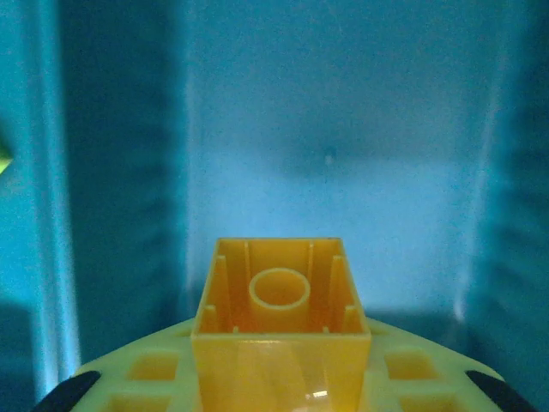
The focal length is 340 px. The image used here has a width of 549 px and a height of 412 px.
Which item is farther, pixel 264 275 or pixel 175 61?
pixel 175 61

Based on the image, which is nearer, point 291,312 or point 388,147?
point 291,312

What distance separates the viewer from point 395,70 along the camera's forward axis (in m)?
0.137

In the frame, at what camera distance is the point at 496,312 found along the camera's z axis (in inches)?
5.23

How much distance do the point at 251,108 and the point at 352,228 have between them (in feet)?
0.229

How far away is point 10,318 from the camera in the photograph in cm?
18.2

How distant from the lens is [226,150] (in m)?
0.151

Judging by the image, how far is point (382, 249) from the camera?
0.153 m

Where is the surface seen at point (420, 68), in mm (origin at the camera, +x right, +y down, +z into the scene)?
(59, -58, 136)

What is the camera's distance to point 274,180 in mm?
152

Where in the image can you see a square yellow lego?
(280, 300)

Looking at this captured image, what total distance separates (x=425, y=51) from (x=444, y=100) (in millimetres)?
21

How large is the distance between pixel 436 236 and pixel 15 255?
21.1 cm

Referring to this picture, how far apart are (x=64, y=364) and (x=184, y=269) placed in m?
0.065

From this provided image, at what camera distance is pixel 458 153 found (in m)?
0.140

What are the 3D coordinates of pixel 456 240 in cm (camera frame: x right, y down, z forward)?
(8.0, 1.4, 14.7)

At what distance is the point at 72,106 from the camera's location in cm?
9.7

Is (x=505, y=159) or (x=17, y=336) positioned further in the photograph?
(x=17, y=336)
